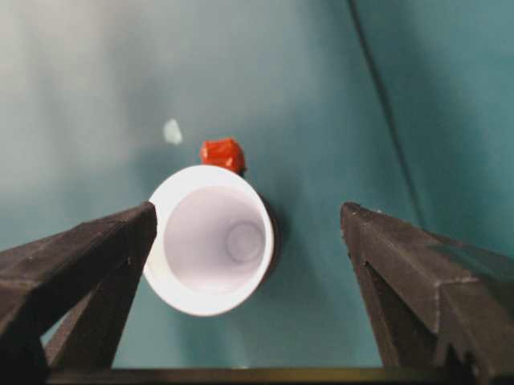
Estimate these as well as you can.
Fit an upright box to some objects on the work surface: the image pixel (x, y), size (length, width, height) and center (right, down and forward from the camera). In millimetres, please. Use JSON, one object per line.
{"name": "white cup", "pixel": [213, 246], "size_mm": [80, 68, 87], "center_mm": [-22, 30, 316]}

